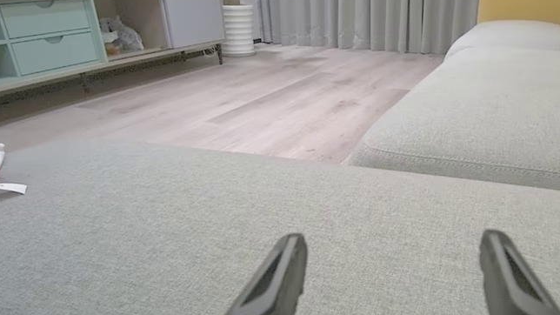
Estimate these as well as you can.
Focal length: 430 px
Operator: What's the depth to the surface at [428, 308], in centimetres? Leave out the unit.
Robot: 23.6
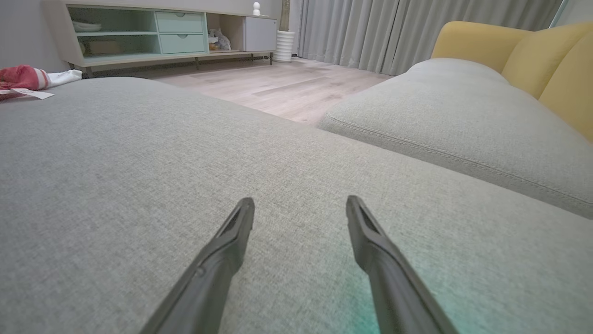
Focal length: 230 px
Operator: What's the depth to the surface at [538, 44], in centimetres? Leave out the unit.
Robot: 119.9
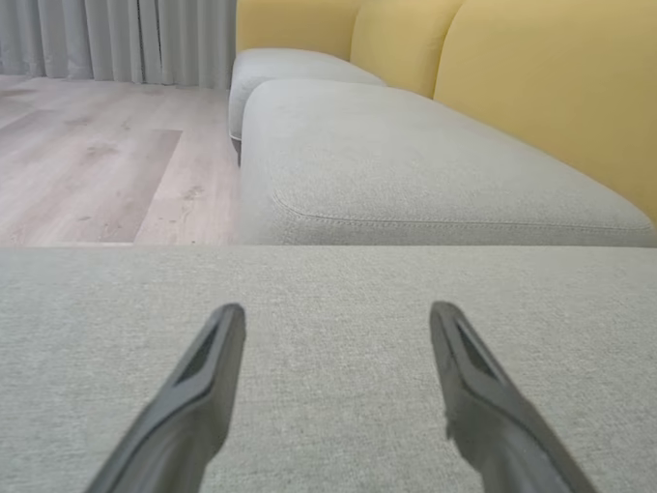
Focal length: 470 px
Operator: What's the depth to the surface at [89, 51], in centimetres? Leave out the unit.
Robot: 315.0
